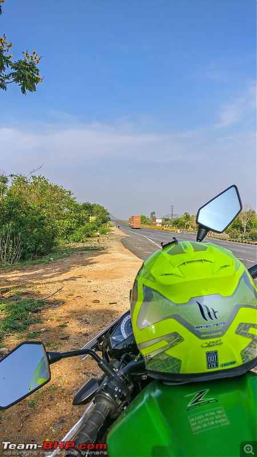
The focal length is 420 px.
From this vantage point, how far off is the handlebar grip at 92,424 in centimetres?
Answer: 74.4 centimetres
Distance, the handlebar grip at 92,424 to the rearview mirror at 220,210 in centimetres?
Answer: 63.6 centimetres
